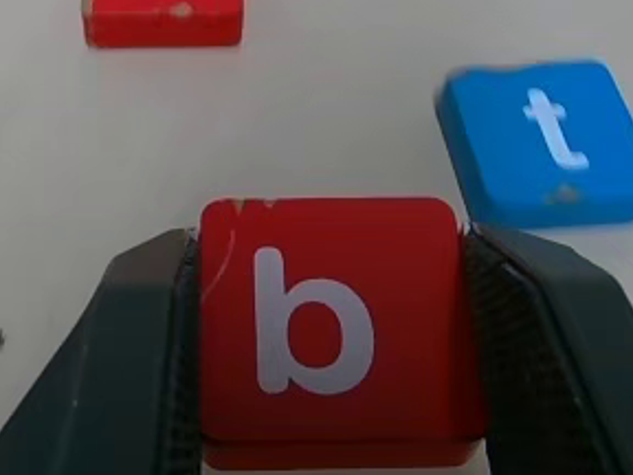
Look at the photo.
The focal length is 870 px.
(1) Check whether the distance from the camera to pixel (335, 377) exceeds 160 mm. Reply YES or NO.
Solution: NO
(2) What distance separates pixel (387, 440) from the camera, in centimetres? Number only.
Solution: 9.0
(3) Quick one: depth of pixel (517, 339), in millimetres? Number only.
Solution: 81
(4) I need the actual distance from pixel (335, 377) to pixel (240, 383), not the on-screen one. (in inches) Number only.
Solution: 0.4
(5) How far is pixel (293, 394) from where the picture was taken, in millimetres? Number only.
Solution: 89
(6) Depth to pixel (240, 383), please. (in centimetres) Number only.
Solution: 8.9
